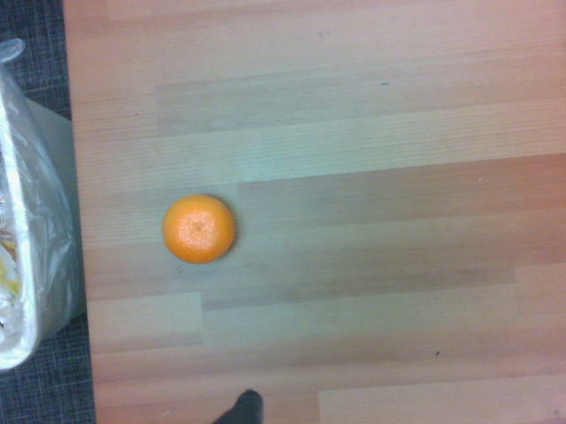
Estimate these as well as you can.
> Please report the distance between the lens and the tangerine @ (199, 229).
39.8 centimeters.
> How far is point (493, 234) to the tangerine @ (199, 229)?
23.3 centimeters.
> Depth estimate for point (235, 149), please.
44.3 centimeters.
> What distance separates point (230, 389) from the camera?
43.2 centimeters.
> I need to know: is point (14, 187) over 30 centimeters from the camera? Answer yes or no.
Yes.
